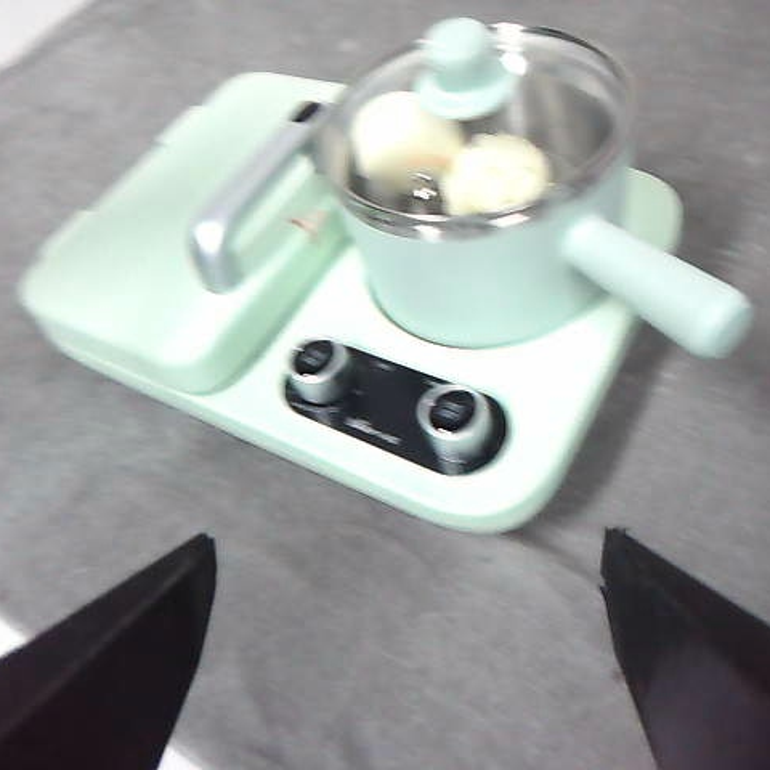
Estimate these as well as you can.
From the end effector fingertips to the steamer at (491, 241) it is 228 mm.
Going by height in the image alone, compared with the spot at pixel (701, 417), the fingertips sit lower.
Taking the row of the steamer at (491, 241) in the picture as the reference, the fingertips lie below it.
